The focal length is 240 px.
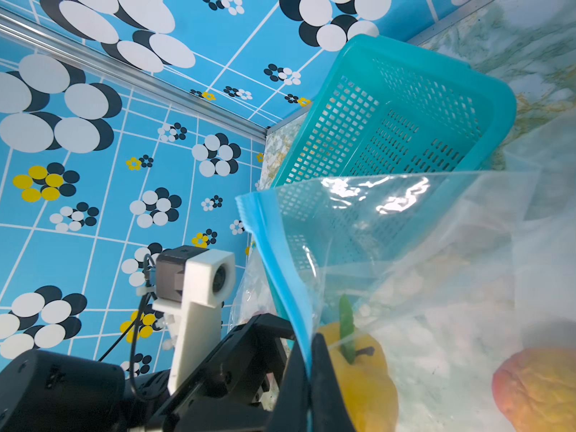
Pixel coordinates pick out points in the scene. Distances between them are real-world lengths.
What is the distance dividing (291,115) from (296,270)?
65.6 cm

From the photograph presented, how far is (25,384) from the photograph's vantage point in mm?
153

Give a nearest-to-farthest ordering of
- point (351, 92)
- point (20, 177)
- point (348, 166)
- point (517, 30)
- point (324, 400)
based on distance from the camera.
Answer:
point (324, 400) < point (517, 30) < point (351, 92) < point (348, 166) < point (20, 177)

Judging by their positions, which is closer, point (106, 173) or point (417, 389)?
point (417, 389)

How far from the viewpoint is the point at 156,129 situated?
65.2cm

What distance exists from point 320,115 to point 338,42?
15.0 centimetres

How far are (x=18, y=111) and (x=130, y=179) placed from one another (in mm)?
219

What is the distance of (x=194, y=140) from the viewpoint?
703 mm

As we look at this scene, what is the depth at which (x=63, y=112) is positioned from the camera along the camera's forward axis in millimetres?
555

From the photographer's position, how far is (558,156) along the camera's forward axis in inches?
8.43

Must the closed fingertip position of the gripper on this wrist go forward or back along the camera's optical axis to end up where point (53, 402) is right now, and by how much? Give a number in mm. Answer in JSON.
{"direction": "forward", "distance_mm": 62}

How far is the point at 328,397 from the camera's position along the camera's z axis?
6.6 centimetres

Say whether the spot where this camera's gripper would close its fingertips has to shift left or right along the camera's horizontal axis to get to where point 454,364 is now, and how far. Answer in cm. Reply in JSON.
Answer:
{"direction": "right", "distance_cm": 17.9}

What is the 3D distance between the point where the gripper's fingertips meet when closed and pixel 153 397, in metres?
0.16

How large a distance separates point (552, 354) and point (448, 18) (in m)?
0.41

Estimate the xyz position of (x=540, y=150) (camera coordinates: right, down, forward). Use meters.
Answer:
(0.251, -0.061, 0.226)

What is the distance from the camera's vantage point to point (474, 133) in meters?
0.25

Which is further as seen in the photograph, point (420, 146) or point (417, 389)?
point (420, 146)

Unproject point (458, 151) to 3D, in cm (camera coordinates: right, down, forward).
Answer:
(21.2, -7.5, 28.8)

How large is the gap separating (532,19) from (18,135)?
86.9 cm

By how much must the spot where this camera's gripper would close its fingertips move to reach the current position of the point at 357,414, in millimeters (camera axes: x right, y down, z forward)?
(32, 52, 35)

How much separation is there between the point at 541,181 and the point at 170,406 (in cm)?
35.5

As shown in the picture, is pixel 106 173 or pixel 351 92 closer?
pixel 351 92

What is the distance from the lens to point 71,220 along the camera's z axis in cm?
57.2

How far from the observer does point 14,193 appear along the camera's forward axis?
0.53 metres

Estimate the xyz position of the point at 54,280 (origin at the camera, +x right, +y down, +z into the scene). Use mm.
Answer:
(-514, 132, 563)

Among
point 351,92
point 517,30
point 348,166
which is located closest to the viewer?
point 517,30
